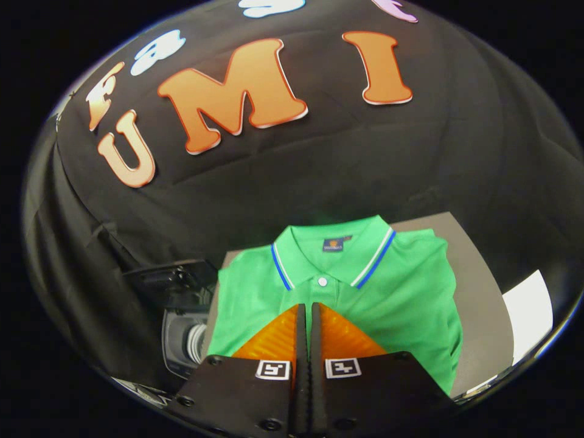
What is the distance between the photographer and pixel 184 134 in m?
0.485

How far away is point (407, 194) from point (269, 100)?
575 mm

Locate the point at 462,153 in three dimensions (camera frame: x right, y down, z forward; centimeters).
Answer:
(62.5, -28.9, 47.7)

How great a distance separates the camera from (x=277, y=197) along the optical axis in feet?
2.082

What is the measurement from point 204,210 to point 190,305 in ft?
1.255

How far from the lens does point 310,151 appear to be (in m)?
0.537

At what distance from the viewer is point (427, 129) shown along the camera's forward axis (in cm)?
45.1

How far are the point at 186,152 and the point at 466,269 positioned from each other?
740mm

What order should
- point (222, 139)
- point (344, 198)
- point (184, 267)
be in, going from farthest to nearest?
point (344, 198) → point (222, 139) → point (184, 267)

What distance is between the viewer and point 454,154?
1.596 ft

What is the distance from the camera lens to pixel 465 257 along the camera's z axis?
0.179 m

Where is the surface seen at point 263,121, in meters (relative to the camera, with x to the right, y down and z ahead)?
(-0.086, -0.309, 0.479)

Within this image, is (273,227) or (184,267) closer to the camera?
(184,267)

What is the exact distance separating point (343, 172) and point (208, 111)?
46.8 centimetres

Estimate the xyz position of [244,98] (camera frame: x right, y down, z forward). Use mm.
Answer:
(-140, -380, 428)

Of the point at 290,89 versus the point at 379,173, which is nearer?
the point at 290,89

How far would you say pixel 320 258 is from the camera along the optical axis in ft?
0.728

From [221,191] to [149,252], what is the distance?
62.7 cm

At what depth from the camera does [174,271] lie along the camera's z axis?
0.380 meters

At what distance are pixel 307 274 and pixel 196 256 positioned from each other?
2.626ft

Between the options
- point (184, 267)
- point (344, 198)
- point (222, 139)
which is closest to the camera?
point (184, 267)

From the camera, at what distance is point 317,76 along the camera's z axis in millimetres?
386

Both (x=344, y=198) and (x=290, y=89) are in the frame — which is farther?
(x=344, y=198)
